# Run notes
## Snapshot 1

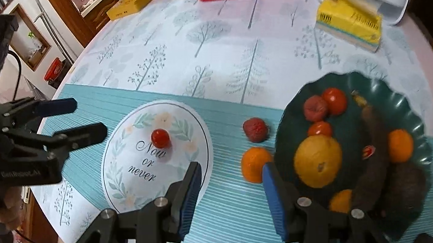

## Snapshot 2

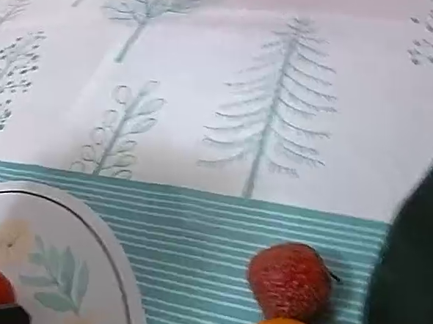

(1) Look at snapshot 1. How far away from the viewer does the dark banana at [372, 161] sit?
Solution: 0.148 meters, roughly.
